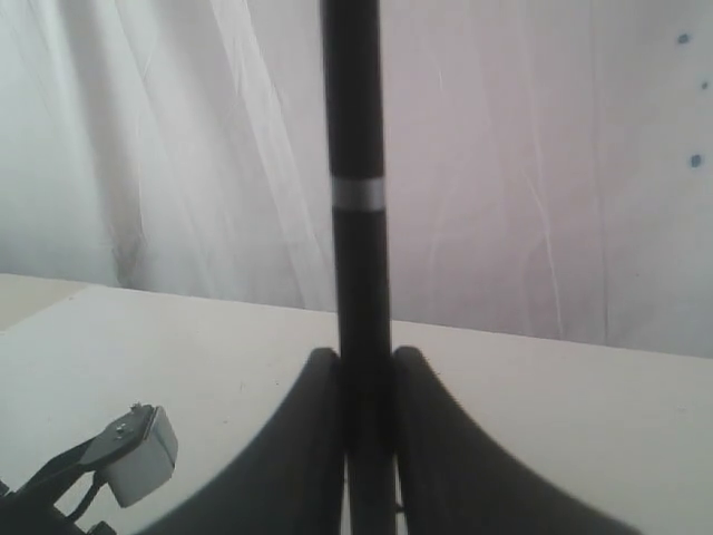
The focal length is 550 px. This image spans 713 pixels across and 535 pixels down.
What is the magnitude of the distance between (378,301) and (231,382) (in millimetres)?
510

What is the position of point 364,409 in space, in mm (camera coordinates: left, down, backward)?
(-2, 30, -99)

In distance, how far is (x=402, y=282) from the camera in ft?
2.383

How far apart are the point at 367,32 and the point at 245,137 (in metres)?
0.730

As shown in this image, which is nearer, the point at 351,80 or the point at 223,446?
the point at 351,80

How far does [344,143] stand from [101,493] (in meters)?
0.463

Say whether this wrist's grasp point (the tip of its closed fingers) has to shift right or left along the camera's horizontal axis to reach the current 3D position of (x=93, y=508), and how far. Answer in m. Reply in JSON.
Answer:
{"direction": "left", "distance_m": 0.206}

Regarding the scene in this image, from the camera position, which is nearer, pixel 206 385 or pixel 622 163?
pixel 622 163

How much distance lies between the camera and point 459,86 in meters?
0.581

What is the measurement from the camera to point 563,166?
1.820 feet

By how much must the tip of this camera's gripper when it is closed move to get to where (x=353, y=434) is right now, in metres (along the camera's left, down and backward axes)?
(0.002, 0.001, 0.019)

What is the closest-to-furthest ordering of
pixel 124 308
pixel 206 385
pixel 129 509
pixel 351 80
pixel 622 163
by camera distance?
pixel 351 80 → pixel 129 509 → pixel 622 163 → pixel 206 385 → pixel 124 308

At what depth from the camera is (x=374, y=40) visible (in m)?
0.086

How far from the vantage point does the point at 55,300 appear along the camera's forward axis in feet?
3.147

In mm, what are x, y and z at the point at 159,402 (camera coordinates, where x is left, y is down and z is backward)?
(199, 161, -562)

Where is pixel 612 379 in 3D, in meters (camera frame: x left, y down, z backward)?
(-0.209, 0.110, -0.452)

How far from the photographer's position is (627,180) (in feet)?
1.728

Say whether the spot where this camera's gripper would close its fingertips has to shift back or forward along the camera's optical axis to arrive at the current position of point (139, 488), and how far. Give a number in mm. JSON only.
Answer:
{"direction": "forward", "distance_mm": 126}

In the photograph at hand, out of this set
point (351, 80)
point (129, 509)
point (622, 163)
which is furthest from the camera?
point (622, 163)

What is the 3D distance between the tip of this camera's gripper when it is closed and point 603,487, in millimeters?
309

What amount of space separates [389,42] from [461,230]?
0.226 metres

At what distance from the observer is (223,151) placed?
2.707ft

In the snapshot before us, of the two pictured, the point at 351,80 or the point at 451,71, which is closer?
the point at 351,80

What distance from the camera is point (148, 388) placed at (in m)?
0.594

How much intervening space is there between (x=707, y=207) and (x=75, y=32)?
0.940m

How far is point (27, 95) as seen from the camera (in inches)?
42.53

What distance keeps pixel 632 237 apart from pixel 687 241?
4.7 centimetres
